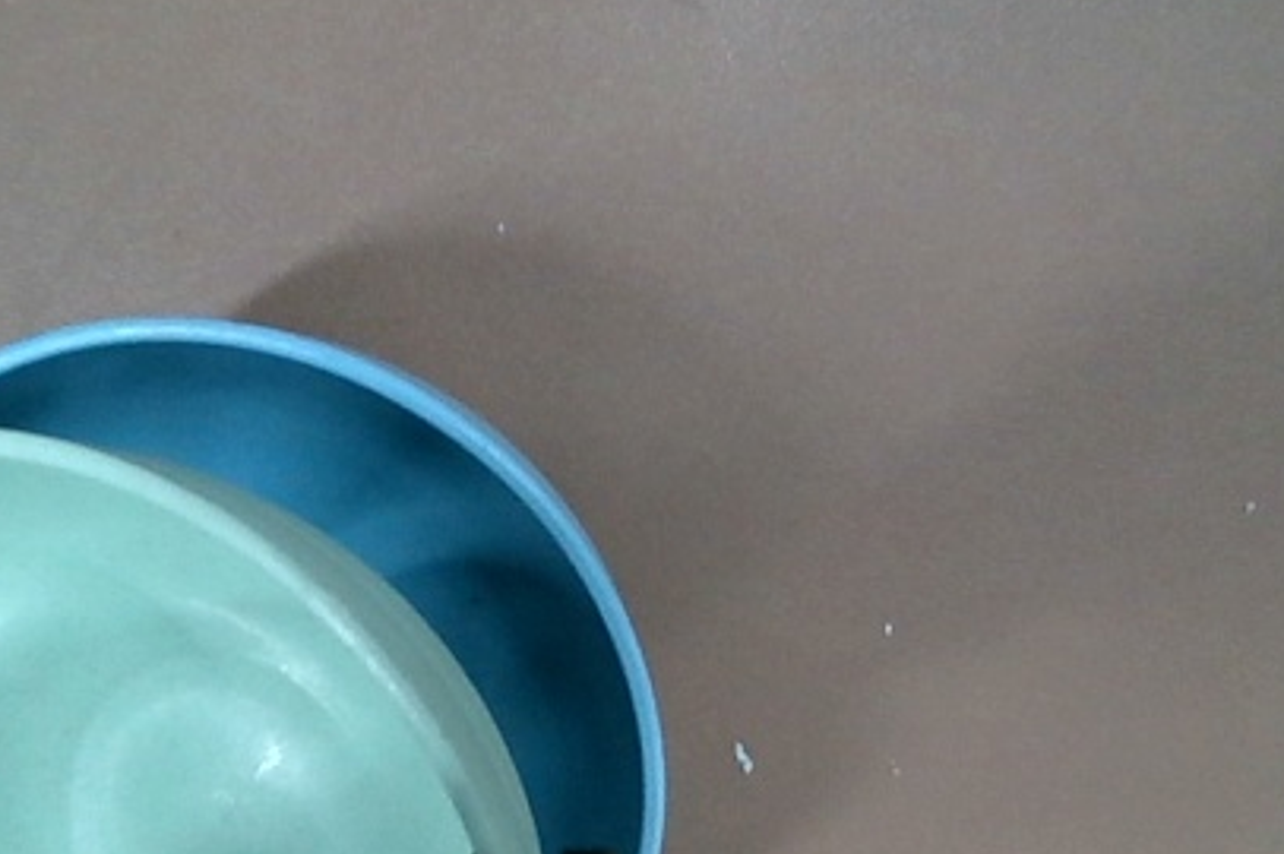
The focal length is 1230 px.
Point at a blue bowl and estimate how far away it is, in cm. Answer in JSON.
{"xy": [434, 507], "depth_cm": 20.7}
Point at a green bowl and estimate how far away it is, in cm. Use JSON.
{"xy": [20, 785], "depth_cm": 18.4}
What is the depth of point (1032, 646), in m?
0.226
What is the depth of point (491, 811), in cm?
13.5
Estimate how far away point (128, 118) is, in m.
0.208
